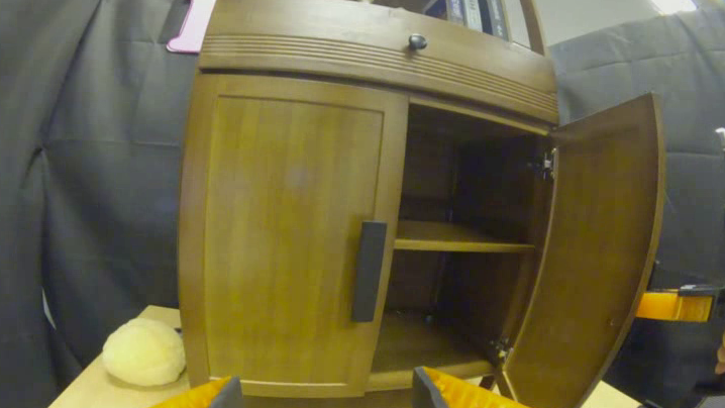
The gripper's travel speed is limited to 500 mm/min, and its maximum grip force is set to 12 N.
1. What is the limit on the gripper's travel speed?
500 mm/min
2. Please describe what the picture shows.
The picture shows a brown wooden cabinet with its left door closed and its right door open, a pale yellow fluffy round object to its left, dark fabric in the background, and orange-and-dark gripper tips at the bottom edge.
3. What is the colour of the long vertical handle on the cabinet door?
Black
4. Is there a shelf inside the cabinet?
Yes
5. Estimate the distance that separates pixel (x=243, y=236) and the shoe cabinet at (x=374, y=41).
385 millimeters
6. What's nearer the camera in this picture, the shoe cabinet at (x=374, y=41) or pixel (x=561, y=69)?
the shoe cabinet at (x=374, y=41)
